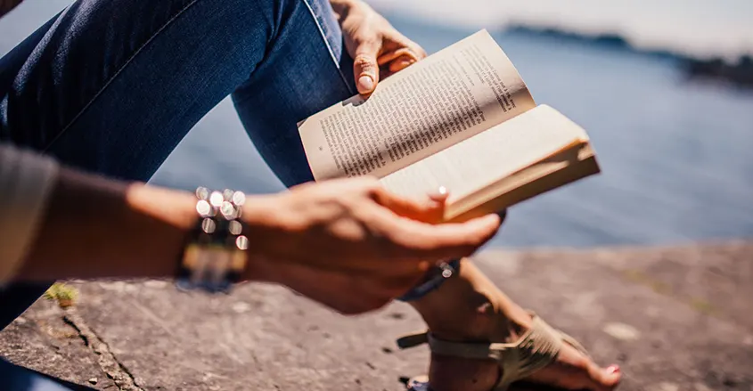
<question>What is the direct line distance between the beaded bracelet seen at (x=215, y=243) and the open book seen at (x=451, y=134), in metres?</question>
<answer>approximately 0.27 metres</answer>
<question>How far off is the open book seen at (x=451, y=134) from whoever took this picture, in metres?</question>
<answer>approximately 0.72 metres</answer>
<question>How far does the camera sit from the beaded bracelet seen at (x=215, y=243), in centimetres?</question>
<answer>approximately 51 centimetres</answer>
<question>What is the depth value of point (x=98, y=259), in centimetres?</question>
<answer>approximately 50 centimetres</answer>
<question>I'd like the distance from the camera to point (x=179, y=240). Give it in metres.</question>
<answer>approximately 0.51 metres</answer>
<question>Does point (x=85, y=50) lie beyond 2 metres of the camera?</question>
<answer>no</answer>
